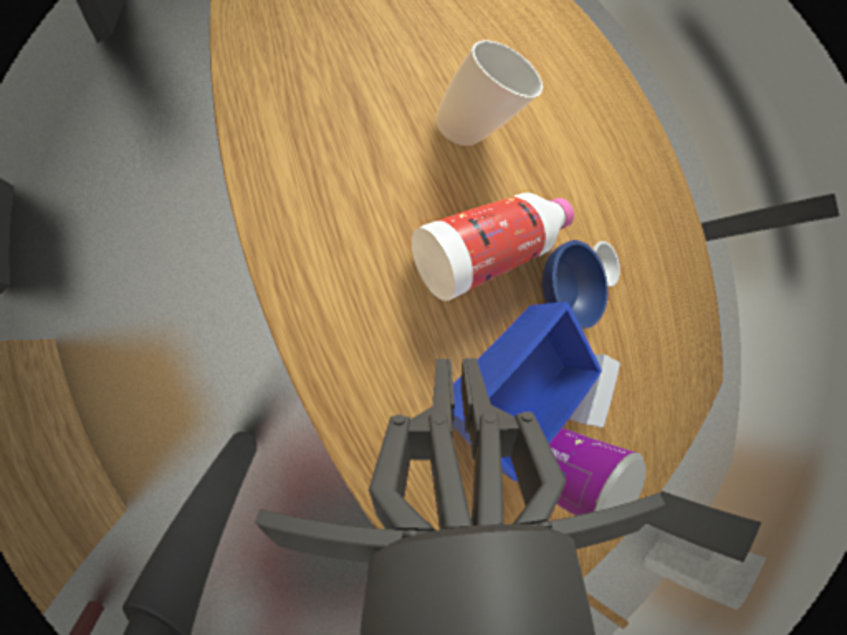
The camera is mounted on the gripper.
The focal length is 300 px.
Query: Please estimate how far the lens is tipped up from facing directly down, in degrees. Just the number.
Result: 20
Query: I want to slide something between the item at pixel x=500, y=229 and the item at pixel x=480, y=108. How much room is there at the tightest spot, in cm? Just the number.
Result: 6.6
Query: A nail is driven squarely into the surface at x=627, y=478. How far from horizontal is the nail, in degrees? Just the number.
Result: 89
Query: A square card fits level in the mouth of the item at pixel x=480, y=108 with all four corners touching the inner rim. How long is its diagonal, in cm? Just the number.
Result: 6.4
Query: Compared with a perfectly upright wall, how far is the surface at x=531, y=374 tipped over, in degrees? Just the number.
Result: 90
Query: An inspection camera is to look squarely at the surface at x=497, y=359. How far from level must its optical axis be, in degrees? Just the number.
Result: 0
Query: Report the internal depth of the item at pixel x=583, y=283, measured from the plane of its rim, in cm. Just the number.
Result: 3.0
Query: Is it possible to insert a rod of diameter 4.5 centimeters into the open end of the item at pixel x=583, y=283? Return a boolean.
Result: True
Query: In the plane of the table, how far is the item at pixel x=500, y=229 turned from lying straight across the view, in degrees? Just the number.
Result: 26
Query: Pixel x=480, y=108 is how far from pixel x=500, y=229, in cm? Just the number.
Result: 10.6
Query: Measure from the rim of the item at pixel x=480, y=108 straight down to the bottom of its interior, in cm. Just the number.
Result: 9.1
